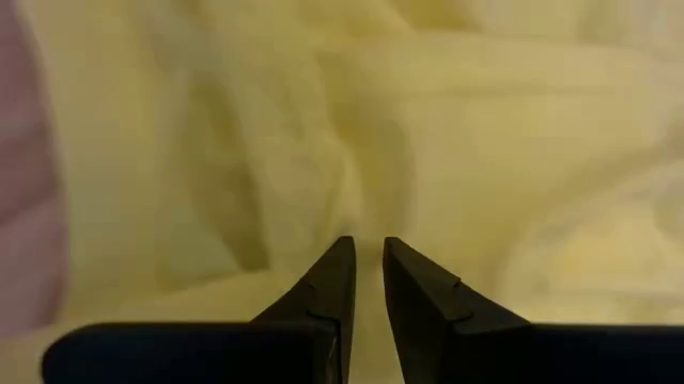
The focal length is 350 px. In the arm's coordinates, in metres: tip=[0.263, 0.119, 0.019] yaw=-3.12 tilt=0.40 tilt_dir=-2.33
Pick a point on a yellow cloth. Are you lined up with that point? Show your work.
Yellow cloth: pixel (279, 124)
Where the gripper would land: (365, 248)
Gap right in the picture ~ -0.028 m
Gap up in the picture ~ 0.043 m
Picture right, in the arm's axes = (cos(yaw), sin(yaw)) = (cos(-3.12), sin(-3.12)) = (-1.000, -0.022)
Picture up, in the arm's axes = (-sin(yaw), cos(yaw)) = (0.022, -1.000)
Move = gap right * picture right + gap up * picture up = -0.028 * (-1.000, -0.022) + 0.043 * (0.022, -1.000) = (0.029, -0.042) m
New position = tip + move = (0.263, 0.119) + (0.029, -0.042) = (0.292, 0.077) m
Length of the move = sqrt(0.029**2 + (-0.042)**2) = 0.051 m
Lined up (within 0.02 m)? 0.051 >= 0.02, so no
